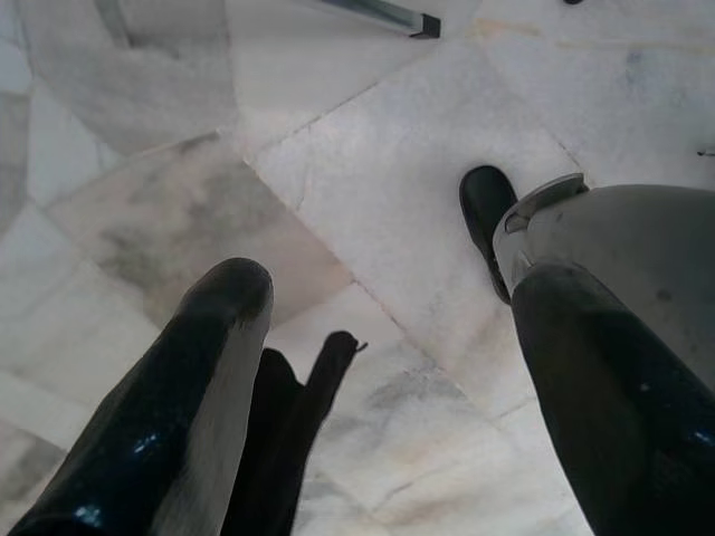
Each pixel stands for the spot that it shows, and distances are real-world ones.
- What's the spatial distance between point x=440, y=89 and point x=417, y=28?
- About 0.08 m
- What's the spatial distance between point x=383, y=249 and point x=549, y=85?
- About 0.29 m
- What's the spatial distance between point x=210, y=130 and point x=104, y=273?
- About 0.28 m
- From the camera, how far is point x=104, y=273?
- About 0.69 m
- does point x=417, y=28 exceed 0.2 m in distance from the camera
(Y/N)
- Y
